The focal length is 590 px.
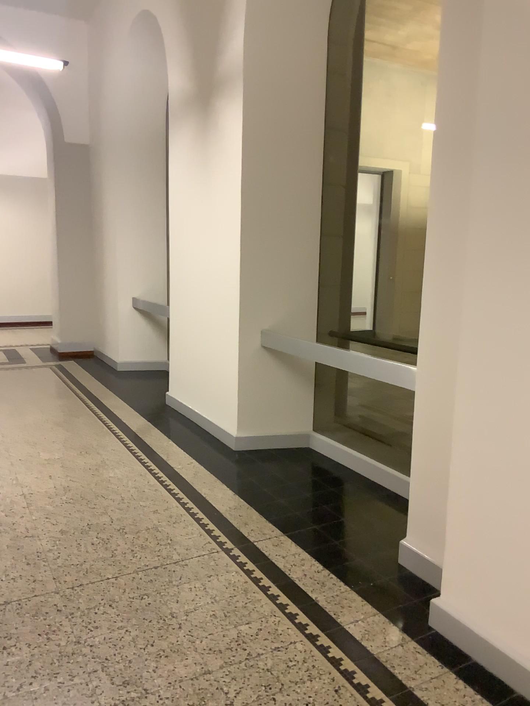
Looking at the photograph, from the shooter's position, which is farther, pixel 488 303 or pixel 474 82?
pixel 474 82

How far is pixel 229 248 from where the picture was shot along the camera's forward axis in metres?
4.53

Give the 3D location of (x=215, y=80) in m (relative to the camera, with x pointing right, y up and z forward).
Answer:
(-0.38, 2.06, 4.54)

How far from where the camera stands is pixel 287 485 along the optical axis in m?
3.92

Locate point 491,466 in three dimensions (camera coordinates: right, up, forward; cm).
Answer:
(83, -44, 215)

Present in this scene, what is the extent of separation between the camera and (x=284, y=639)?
2332 millimetres

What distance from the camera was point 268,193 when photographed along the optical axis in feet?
14.4

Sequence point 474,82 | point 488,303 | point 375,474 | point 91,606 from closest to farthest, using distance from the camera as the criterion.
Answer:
1. point 488,303
2. point 474,82
3. point 91,606
4. point 375,474

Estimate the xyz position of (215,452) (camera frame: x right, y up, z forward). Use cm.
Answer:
(-38, -83, 453)

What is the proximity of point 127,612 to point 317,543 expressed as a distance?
1081 millimetres

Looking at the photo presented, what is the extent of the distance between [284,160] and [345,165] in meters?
0.57

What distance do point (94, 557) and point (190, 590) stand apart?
0.58 metres

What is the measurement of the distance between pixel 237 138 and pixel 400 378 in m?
2.29

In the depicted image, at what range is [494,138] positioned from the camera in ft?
6.76

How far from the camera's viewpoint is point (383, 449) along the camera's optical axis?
172 inches

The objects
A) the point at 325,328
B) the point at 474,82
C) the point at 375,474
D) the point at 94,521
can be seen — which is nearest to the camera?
the point at 474,82

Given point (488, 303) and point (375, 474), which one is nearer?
point (488, 303)

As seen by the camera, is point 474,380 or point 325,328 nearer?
point 474,380

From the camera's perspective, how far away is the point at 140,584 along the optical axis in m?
2.69

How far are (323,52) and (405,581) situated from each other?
362cm

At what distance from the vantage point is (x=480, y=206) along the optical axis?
2172 mm

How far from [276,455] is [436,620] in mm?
2199

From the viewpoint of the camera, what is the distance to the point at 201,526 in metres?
3.30
